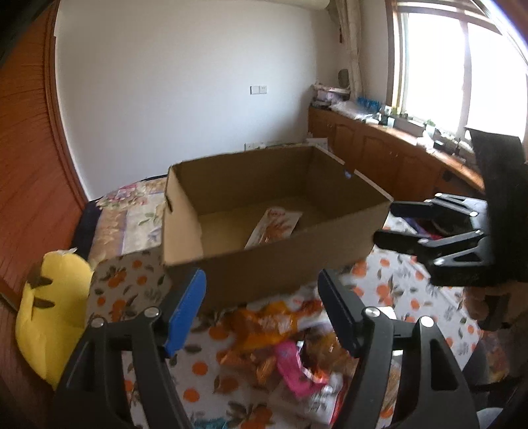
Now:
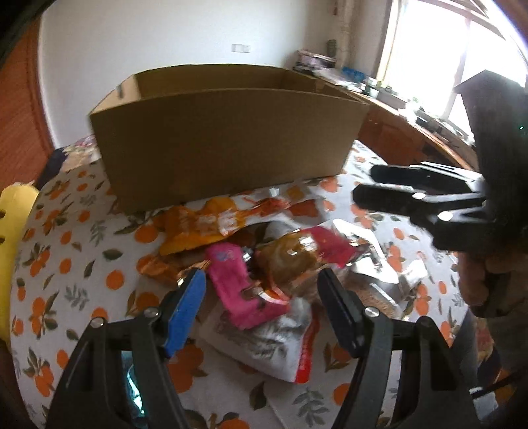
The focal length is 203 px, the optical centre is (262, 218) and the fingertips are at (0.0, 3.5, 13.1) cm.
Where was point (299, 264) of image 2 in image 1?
[335, 355]
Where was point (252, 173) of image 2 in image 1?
[296, 273]
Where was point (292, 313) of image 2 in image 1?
[330, 383]
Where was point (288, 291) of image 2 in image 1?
[328, 371]
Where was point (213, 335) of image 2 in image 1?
[278, 401]
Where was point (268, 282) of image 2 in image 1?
[316, 369]
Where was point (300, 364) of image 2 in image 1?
[334, 412]
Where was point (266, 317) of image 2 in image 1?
[314, 390]
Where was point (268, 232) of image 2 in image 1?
[315, 332]
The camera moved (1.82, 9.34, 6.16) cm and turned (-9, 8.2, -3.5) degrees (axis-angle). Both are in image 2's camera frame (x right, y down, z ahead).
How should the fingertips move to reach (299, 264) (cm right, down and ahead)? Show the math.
Same point in image 1: (335, 355)
Lens distortion: too large to triangulate
Depth by eye ≈ 15.1 cm
Right of the camera ≈ 2.9 cm
Down from the camera ≈ 3.5 cm
Offset = (right, down, depth) − fingertips = (2.9, 3.5, 15.1) − (0.0, 3.5, 13.1) = (2.9, 0.0, 2.0) cm
Between the fingers? no
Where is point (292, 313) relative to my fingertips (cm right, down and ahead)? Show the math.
Same point in image 1: (330, 383)
Lens distortion: too large to triangulate
Depth by eye ≈ 14.0 cm
Right of the camera ≈ 2.2 cm
Down from the camera ≈ 7.1 cm
Offset = (right, down, depth) − fingertips = (2.2, 7.1, 14.0) − (0.0, 3.5, 13.1) = (2.2, 3.6, 0.9) cm
Between the fingers? no
